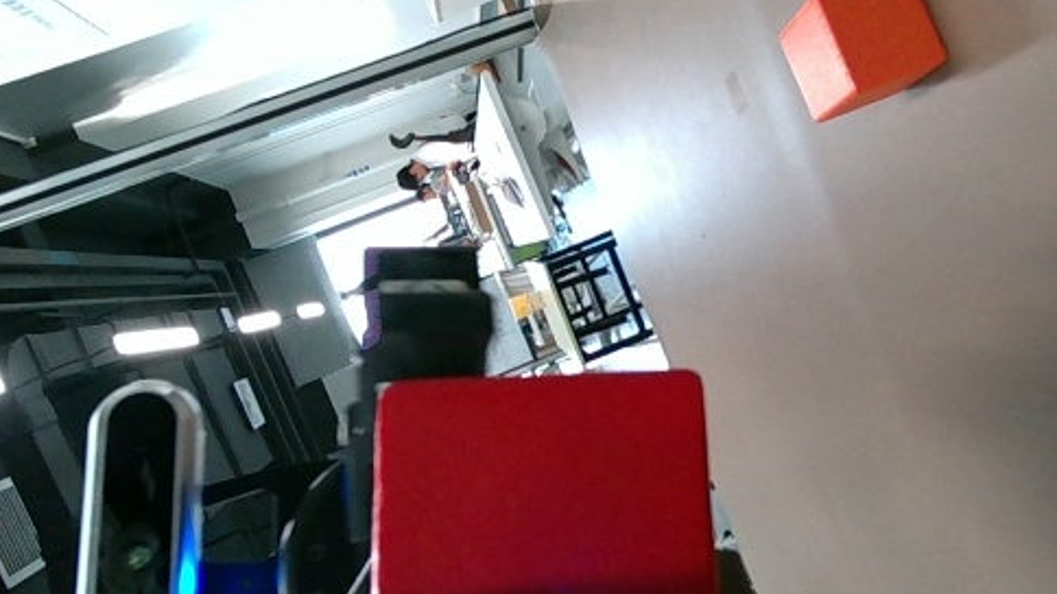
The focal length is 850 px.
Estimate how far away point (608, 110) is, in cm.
106.0
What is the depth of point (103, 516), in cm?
25.3
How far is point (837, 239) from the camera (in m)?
0.559
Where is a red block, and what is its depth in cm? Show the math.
Position in the image: (863, 40)
Endpoints: (794, 69), (927, 13)
Span in pixels = sqrt((927 - 794)^2 + (69 - 13)^2) = 144 px
Real span: about 6.3 cm
Distance from the camera = focal length * real span / span in pixels = 850 * 6.3 / 144 = 37.2 cm
